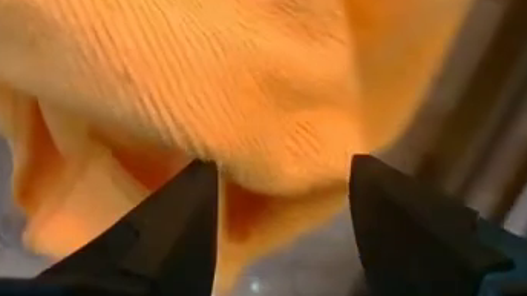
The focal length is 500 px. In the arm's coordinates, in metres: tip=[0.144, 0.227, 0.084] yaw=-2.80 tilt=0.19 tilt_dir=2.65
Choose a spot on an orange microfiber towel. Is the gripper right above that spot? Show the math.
Orange microfiber towel: at (212, 19)
Spot straight below the gripper: (288, 166)
Gap right in the picture ≈ -0.016 m
Gap up in the picture ≈ 0.030 m
Picture right, in the arm's axes = (cos(yaw), sin(yaw)) = (cos(-2.80), sin(-2.80)) = (-0.942, -0.335)
Picture up, in the arm's axes = (-sin(yaw), cos(yaw)) = (0.335, -0.942)
Move = gap right × picture right + gap up × picture up = -0.016 × (-0.942, -0.335) + 0.030 × (0.335, -0.942) = (0.025, -0.023) m
New position = tip + move = (0.144, 0.227) + (0.025, -0.023) = (0.169, 0.204) m
Length of the move = √(0.025² + (-0.023)²) = 0.034 m
Lined up (within 0.02 m)? 0.034 ≥ 0.02, so no
